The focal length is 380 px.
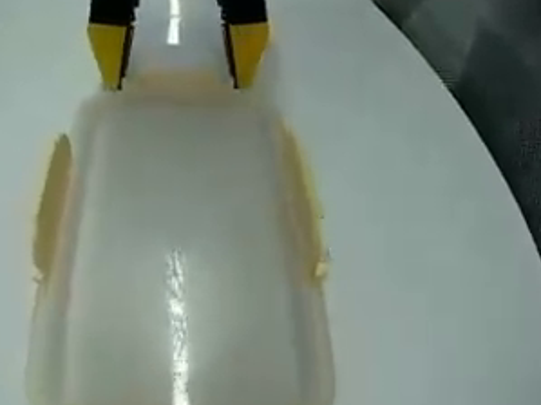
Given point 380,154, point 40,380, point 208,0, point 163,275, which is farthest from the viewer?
point 208,0

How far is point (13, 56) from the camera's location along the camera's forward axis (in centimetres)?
22.8

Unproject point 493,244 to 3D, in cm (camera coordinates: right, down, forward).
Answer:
(13.0, 1.8, 19.4)

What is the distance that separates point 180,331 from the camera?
133 mm

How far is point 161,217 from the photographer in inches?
6.31

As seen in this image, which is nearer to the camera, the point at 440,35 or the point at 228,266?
the point at 228,266

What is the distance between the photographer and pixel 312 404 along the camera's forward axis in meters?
0.126

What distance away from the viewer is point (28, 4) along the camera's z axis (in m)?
0.288

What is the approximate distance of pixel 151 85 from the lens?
0.214 m

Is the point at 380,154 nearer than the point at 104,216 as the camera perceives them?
No

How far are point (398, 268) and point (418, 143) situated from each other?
9.8cm

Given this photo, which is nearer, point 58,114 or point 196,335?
point 196,335

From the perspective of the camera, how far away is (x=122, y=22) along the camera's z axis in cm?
16.9

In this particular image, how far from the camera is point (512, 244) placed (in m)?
0.199

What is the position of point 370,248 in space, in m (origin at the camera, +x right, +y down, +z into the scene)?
(0.047, 0.020, 0.174)

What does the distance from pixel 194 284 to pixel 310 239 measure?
0.178 feet

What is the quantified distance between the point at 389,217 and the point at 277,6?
0.767 feet

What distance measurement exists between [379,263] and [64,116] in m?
0.184

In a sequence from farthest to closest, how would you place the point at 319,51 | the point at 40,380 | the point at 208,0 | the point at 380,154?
the point at 208,0
the point at 319,51
the point at 380,154
the point at 40,380

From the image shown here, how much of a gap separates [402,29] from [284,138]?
0.279 meters

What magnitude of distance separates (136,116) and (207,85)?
0.049 m

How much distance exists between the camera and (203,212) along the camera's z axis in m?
0.166

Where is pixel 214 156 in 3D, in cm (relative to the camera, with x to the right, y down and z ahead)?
(-2.7, -2.3, 18.7)
